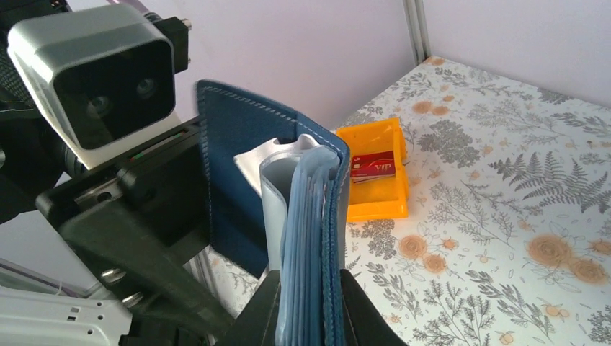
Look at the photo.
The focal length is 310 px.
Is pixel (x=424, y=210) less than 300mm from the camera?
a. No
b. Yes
a.
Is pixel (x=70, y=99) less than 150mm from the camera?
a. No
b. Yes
b.
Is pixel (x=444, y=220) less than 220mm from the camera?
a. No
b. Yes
a.
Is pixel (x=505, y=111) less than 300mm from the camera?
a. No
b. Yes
a.
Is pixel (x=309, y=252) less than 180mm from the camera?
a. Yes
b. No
a.
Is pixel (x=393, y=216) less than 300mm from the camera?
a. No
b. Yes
a.
